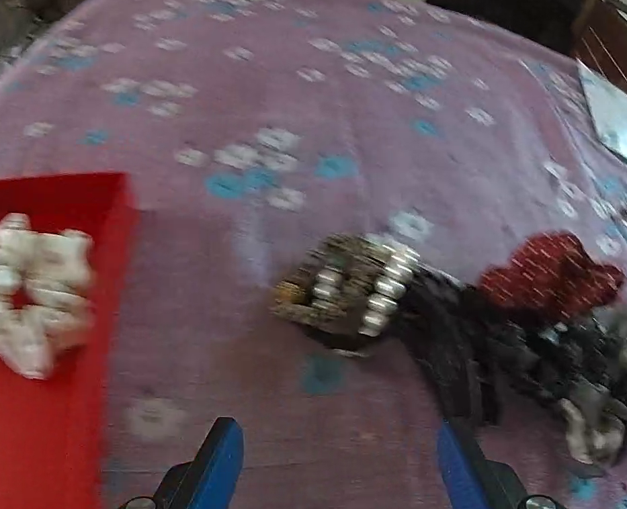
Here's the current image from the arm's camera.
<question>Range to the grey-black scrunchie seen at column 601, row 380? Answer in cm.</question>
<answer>17.7 cm</answer>
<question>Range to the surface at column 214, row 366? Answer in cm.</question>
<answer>20.3 cm</answer>
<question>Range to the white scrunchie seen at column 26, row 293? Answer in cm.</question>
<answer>18.4 cm</answer>
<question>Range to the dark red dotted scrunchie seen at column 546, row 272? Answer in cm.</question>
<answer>19.3 cm</answer>
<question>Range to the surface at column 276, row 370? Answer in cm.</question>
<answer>20.6 cm</answer>
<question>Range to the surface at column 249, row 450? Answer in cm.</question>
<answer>18.1 cm</answer>
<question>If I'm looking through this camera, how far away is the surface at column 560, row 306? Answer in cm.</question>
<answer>19.7 cm</answer>
